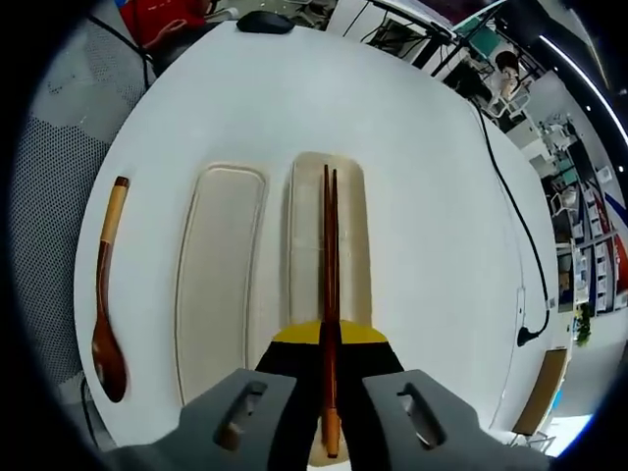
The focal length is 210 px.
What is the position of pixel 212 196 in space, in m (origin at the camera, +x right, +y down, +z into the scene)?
(-0.081, -0.024, 0.133)

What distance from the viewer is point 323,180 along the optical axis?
15.7 cm

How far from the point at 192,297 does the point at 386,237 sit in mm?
153

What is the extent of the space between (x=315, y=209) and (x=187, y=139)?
127 millimetres

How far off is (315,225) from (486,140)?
436 mm

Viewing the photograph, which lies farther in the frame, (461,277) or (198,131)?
(461,277)

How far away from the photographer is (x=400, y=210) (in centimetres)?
17.9

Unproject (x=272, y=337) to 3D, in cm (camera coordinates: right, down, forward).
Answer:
(-3.5, 7.1, 12.0)

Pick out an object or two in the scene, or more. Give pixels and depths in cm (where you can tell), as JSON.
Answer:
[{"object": "desk", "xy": [432, 177], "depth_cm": 20.8}, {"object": "chopsticks", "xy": [330, 265], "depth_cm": 13.8}, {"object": "spoon", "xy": [110, 366]}, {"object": "cutlery case", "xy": [348, 195], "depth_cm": 15.1}]

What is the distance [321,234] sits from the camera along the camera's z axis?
0.146 m

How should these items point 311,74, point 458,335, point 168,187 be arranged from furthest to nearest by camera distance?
1. point 311,74
2. point 458,335
3. point 168,187

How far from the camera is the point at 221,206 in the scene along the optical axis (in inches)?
5.24

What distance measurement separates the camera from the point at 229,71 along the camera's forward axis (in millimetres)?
170

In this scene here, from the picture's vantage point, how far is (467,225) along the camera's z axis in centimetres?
20.9

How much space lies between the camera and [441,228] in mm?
191

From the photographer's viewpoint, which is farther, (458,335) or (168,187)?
(458,335)

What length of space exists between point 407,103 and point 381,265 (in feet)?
0.779

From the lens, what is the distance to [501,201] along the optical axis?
10.51 inches
